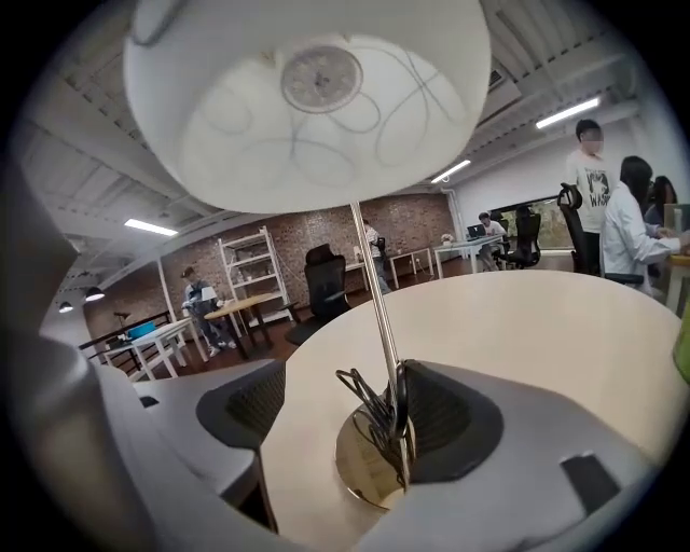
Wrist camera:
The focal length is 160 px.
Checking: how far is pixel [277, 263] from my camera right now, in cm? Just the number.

356.1

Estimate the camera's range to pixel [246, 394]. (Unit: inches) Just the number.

2.4

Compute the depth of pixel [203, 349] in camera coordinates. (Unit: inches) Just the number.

79.3

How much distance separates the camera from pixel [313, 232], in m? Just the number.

3.870

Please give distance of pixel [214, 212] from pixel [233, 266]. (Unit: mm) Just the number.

1287

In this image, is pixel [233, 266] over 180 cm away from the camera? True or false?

True

